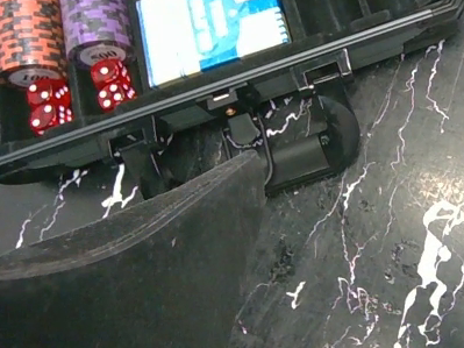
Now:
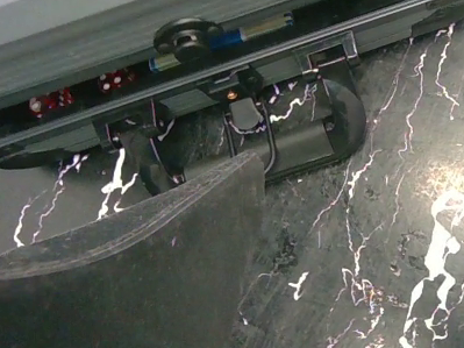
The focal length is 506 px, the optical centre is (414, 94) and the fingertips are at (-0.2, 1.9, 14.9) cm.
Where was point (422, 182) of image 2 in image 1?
[414, 193]
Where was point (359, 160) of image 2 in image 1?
[354, 172]
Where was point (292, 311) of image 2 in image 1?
[290, 319]
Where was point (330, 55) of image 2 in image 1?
[325, 72]
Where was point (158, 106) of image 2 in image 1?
[159, 122]
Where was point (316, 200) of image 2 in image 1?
[312, 212]
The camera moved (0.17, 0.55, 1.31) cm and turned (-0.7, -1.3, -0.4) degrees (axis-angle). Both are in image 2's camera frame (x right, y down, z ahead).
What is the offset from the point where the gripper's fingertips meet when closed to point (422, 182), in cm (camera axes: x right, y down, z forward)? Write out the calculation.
Same point in image 1: (414, 193)
Lens distortion: small
Without the rotation = (414, 193) rotated by (0.7, 1.3, 0.4) degrees = (425, 187)
Disparity in y = 187 − 182 = 5 px, too small to triangulate
Estimated depth ≈ 30.6 cm
Right of the camera = (x − centre x) × depth / focal length = (422 − 414) × 30.6 / 506 = 0.5 cm
Down from the camera = (y − centre y) × depth / focal length = (182 − 94) × 30.6 / 506 = 5.3 cm
Offset = (right, down, depth) − fingertips = (0.5, 5.3, 30.6) − (-0.2, 1.9, 14.9) = (0.7, 3.4, 15.7) cm
Between the fingers? no
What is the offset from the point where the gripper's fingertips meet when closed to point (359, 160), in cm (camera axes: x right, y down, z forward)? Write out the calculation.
Same point in image 1: (354, 172)
Lens distortion: small
Without the rotation = (354, 172) rotated by (0.7, 1.3, 0.4) degrees = (365, 165)
Disparity in x = 365 − 359 = 6 px, too small to triangulate
Estimated depth ≈ 31.3 cm
Right of the camera = (x − centre x) × depth / focal length = (359 − 414) × 31.3 / 506 = -3.4 cm
Down from the camera = (y − centre y) × depth / focal length = (160 − 94) × 31.3 / 506 = 4.1 cm
Offset = (right, down, depth) − fingertips = (-3.4, 4.1, 31.3) − (-0.2, 1.9, 14.9) = (-3.2, 2.2, 16.4) cm
Between the fingers? no
